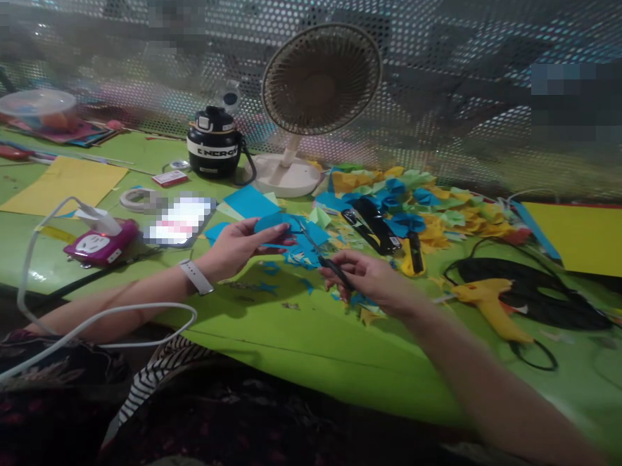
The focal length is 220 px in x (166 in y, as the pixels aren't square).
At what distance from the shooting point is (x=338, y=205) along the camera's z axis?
0.542 m

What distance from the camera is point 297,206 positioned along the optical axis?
50.3 centimetres

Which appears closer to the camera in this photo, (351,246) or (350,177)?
(351,246)

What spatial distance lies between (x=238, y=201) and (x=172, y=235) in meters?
0.168

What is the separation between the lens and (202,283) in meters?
0.231

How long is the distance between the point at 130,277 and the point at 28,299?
0.124 m

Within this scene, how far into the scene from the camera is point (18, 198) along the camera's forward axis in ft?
0.882

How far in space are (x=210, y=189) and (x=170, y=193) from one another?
3.55 inches

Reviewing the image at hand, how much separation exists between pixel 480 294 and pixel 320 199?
34.5 centimetres

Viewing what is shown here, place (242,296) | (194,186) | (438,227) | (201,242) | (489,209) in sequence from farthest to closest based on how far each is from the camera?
(489,209) → (438,227) → (194,186) → (201,242) → (242,296)

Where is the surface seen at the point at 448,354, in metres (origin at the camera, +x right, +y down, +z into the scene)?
(0.132, 0.162, 0.273)

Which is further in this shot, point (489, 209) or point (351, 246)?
point (489, 209)

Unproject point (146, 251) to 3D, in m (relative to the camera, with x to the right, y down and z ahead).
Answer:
(-0.257, 0.039, 0.290)

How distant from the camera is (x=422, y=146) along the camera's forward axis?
899mm

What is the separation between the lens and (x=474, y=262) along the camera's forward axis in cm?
53.4

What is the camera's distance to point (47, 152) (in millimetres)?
352

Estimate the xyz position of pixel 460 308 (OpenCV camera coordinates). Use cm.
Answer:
(22.5, 15.8, 43.4)

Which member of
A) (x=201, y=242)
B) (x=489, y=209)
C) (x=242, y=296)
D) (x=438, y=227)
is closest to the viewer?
(x=242, y=296)

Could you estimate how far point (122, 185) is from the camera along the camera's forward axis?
37.1 cm

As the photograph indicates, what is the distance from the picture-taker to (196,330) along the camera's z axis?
24.7 centimetres

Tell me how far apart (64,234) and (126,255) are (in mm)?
132

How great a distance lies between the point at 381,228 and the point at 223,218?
30.3 cm

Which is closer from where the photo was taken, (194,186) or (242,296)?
(242,296)
